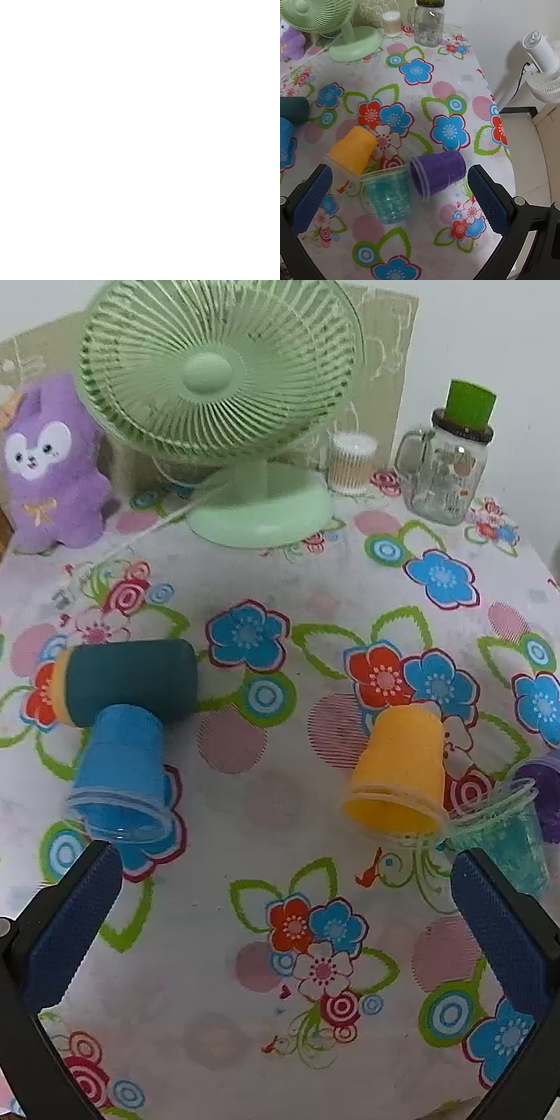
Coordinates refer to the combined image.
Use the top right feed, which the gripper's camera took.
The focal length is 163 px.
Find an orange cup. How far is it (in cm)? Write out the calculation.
Location: (353, 150)
Edge pixels: (341, 138), (369, 161)
Span in the image = √((369 − 341)² + (161 − 138)²) = 36 px
True span ≈ 5.9 cm
Depth = focal length × true span ÷ span in the image = 163 × 5.9 ÷ 36 = 26.7 cm
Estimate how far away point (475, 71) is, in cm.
38.0
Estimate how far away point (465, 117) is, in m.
0.321
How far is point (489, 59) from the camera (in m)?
0.633
